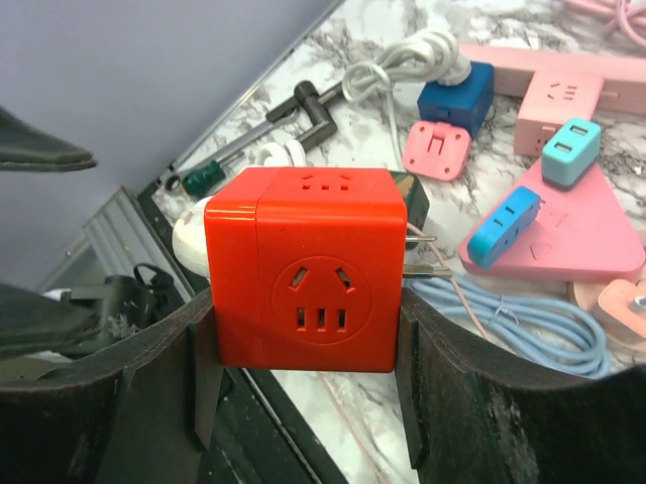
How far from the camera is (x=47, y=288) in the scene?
0.626 m

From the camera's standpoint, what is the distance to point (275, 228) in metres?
0.113

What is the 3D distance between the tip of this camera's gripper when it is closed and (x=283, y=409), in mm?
314

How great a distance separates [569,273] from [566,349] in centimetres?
7.4

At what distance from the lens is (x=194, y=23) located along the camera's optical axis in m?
0.547

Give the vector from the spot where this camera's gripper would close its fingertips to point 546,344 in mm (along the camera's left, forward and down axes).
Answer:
(-194, 186, 66)

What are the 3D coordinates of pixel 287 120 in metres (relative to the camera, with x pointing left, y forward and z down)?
(0.054, 0.549, -0.171)

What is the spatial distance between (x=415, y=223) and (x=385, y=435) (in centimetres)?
20.0

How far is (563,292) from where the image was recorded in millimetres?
355

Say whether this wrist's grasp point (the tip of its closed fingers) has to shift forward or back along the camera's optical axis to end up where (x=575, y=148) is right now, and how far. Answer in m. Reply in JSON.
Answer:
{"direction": "forward", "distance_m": 0.148}

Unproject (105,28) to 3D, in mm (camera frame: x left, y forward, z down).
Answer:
(274, 488, -268)

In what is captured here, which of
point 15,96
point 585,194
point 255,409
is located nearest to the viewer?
point 585,194

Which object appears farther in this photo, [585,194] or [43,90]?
[43,90]

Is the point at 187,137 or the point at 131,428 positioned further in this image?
the point at 187,137

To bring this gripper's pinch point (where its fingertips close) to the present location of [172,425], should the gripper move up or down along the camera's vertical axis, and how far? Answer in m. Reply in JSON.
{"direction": "down", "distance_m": 0.021}

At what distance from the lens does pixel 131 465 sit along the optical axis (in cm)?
7.2

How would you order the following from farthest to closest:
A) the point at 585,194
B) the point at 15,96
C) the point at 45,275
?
1. the point at 45,275
2. the point at 15,96
3. the point at 585,194

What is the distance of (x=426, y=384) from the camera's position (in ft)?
0.318

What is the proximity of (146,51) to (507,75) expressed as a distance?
17.98 inches

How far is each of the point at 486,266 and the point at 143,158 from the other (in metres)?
0.544

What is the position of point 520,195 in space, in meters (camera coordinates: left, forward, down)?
(-0.144, 0.291, -0.036)

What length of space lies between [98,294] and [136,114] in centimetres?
31.8

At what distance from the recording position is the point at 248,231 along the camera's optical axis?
0.372ft

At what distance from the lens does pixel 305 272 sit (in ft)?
0.388

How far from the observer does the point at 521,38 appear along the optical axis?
0.461m

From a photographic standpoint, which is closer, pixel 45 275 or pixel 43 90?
pixel 43 90

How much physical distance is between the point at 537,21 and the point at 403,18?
17.1 centimetres
